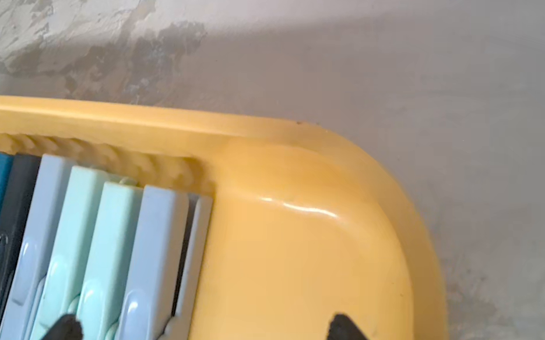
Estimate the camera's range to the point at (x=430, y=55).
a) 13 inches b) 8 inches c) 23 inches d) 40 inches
b
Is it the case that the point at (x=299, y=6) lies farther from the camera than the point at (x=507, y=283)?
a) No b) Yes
b
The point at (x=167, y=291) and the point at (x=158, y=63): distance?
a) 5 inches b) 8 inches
a
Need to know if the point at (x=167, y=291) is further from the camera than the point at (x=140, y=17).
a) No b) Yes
a
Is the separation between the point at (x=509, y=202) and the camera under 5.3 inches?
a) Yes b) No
b
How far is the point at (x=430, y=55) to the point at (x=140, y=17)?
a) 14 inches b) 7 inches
b
